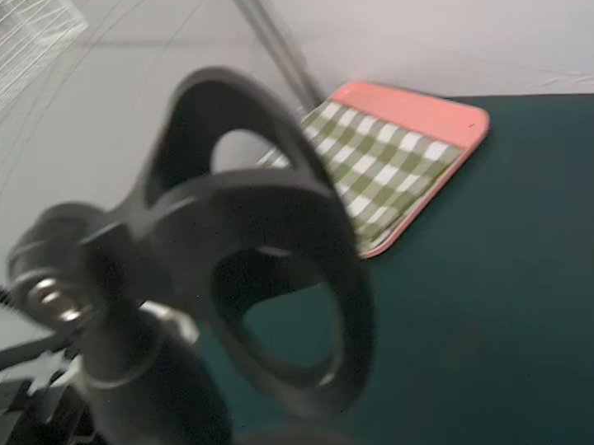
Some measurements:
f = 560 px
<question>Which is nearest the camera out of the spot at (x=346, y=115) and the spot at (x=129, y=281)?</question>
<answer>The spot at (x=129, y=281)</answer>
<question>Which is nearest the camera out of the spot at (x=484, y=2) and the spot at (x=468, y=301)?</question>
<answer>The spot at (x=468, y=301)</answer>
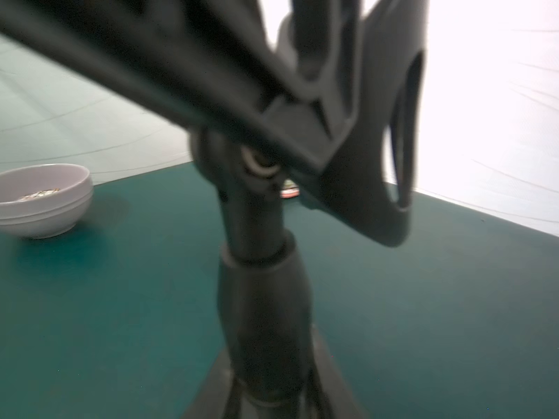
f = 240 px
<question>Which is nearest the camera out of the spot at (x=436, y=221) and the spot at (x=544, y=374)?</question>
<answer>The spot at (x=544, y=374)</answer>
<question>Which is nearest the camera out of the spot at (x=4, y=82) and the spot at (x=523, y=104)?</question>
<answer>The spot at (x=4, y=82)</answer>
